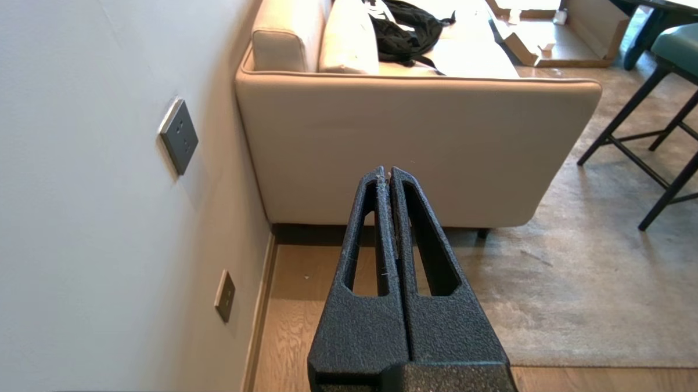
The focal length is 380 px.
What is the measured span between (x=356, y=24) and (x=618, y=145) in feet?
3.66

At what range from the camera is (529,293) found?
1.23 metres

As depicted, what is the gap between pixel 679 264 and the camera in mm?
1307

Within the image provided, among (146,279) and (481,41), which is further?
(481,41)

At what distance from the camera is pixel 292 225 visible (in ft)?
4.60

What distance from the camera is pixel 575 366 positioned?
3.534 feet

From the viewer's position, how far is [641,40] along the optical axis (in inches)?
89.59

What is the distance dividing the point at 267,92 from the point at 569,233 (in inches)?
46.97

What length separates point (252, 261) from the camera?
1048mm

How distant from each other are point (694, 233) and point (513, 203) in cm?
84.9

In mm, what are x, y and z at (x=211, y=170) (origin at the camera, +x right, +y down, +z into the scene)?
(-263, -49, 731)

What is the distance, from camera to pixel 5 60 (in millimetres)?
294

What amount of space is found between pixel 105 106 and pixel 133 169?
0.09m

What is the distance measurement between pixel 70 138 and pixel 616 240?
1.61 metres

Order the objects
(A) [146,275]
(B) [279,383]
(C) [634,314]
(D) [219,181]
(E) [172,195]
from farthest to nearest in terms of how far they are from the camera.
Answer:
1. (C) [634,314]
2. (B) [279,383]
3. (D) [219,181]
4. (E) [172,195]
5. (A) [146,275]

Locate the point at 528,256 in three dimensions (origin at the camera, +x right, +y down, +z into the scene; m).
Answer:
(0.629, 0.215, 1.321)

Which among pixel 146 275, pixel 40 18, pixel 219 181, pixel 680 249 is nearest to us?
pixel 40 18

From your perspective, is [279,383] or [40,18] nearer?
[40,18]

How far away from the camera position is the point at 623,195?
1522mm

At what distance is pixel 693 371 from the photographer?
1.07m

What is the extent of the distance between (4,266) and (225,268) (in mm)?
533

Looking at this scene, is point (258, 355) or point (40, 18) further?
point (258, 355)

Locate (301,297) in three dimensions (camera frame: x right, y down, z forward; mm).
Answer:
(-155, 328, 1213)
